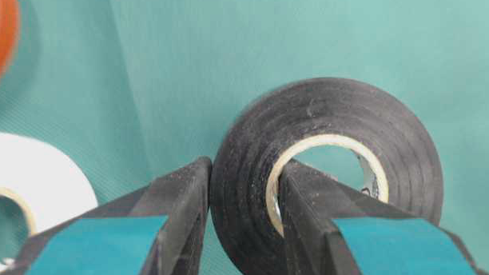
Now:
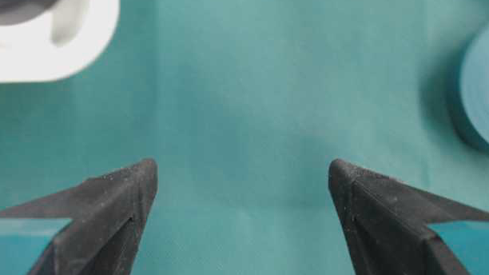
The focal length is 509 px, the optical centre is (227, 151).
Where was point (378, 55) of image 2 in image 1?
out of view
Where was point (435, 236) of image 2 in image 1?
on the gripper
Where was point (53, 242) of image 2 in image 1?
on the gripper
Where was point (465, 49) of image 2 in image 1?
out of view
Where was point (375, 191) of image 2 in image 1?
on the gripper
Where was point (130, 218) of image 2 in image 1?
on the gripper
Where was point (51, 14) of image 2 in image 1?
out of view
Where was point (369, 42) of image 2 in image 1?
out of view
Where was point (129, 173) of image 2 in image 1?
on the gripper
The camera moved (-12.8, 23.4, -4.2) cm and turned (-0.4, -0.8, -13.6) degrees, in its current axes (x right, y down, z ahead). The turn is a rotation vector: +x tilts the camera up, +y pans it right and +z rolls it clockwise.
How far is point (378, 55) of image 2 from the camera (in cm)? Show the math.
In image 1: out of view, so can't triangulate
Estimated depth ≈ 25.2 cm
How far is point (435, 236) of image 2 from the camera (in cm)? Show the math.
In image 1: it moves with the camera, so can't triangulate
Estimated depth ≈ 9.5 cm
